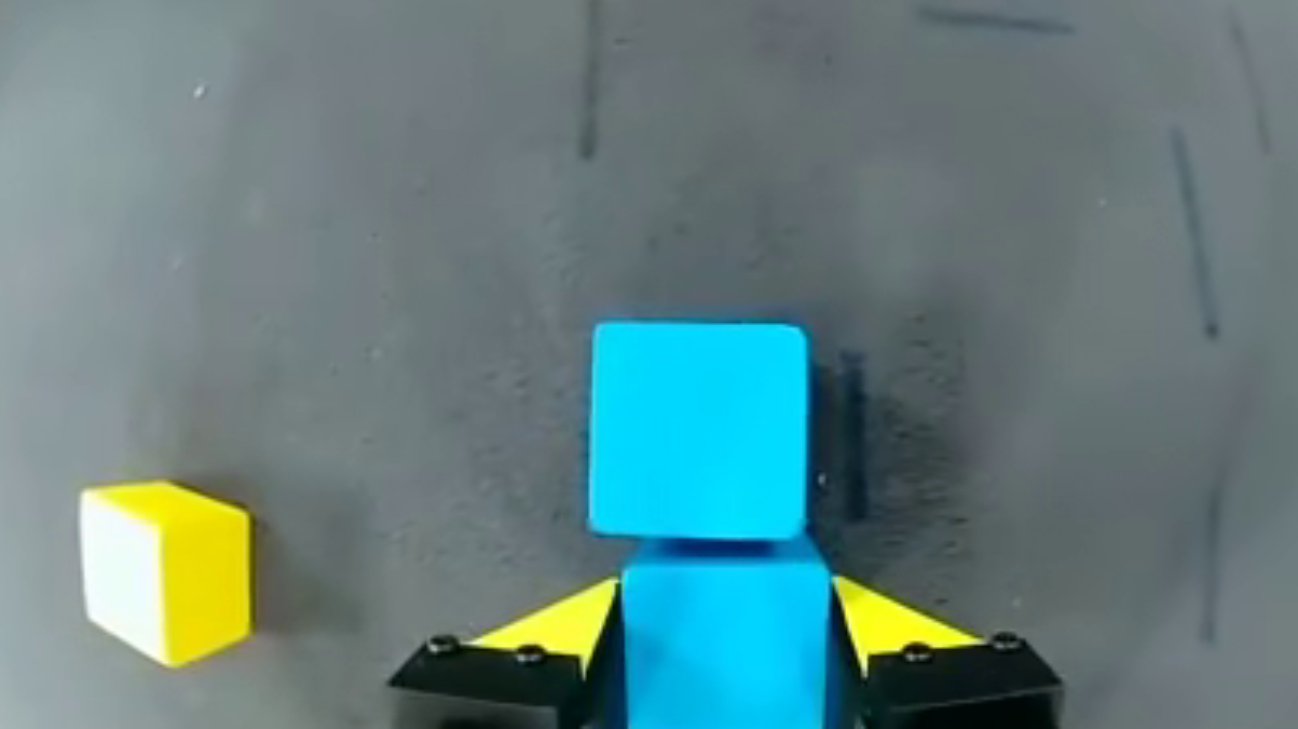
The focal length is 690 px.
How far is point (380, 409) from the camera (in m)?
0.120
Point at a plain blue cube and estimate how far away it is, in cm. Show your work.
Position in the image: (697, 403)
Edge pixels: (590, 430), (807, 430)
Apparent size = 807 - 590 = 217 px
Real size ≈ 2.9 cm
Depth = focal length * real size / apparent size = 690 * 2.9 / 217 = 9.2 cm
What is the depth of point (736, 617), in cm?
8.6
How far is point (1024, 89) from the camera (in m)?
0.128
